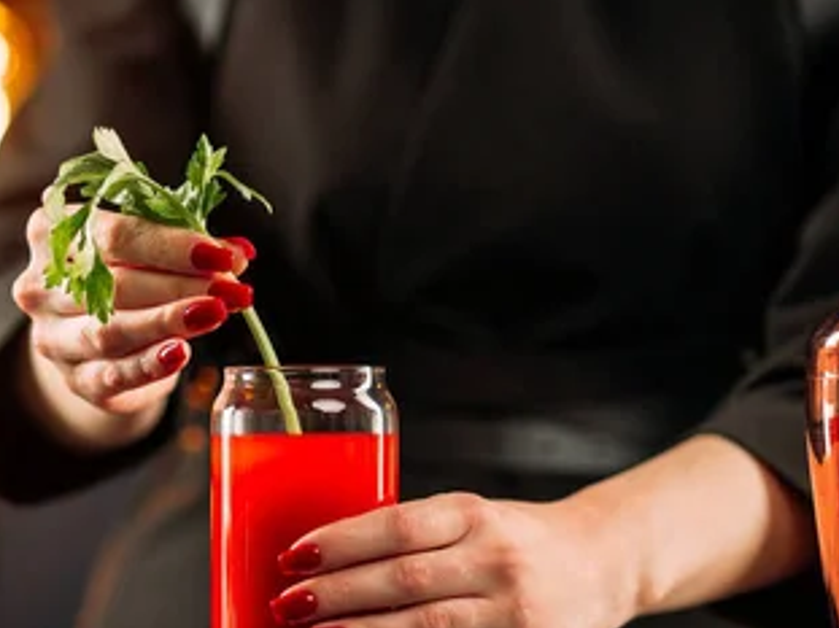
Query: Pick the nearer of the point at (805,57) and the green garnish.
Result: the green garnish
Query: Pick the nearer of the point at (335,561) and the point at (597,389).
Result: the point at (335,561)
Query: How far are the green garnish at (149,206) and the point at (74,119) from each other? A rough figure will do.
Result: 0.5 m
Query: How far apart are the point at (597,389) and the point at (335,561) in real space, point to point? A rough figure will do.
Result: 0.5 m
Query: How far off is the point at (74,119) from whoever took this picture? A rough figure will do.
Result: 1.8 m
